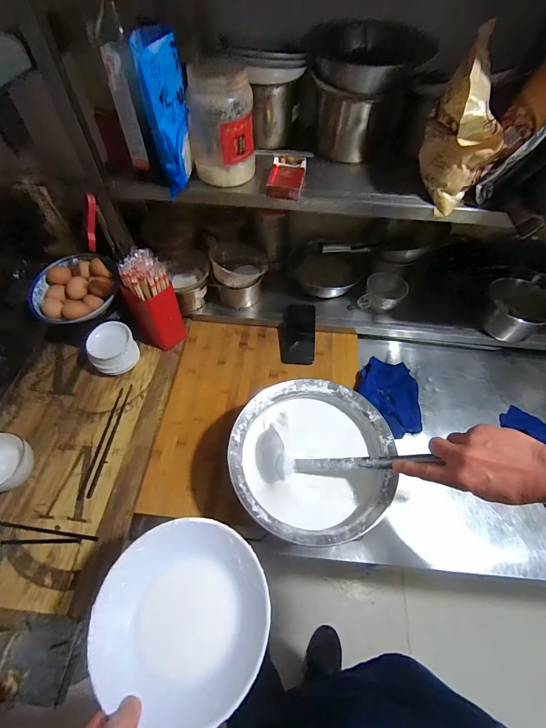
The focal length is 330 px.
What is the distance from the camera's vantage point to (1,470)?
59.5 centimetres

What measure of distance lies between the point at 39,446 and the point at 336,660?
121.9cm

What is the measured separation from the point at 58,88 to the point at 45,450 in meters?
0.61

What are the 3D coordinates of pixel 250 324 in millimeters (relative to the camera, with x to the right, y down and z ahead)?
(-60, -104, 855)

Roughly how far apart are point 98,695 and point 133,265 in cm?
61.6

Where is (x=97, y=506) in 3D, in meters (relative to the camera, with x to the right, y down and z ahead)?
(-0.320, 0.260, 0.593)

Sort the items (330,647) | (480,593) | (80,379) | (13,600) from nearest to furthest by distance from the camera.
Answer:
(13,600) → (80,379) → (330,647) → (480,593)

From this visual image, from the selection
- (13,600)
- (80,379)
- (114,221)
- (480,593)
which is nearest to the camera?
(13,600)

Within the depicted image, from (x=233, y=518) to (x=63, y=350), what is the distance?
0.54 m

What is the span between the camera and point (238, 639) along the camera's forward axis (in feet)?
1.15

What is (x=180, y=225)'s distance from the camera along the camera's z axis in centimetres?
87.6

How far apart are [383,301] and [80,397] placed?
0.74 meters

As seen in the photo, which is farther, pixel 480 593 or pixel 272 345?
pixel 480 593

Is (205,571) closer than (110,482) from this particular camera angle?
Yes

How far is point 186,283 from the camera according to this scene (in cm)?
83.9

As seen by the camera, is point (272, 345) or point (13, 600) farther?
point (272, 345)

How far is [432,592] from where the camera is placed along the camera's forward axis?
1451 millimetres

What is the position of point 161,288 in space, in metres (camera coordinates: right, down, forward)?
(-0.226, -0.153, 0.660)

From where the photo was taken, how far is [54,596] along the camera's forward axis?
520 millimetres

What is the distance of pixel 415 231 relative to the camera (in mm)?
849

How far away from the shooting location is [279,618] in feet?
3.88

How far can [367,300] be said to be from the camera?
82.5 cm

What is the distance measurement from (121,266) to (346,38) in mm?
571
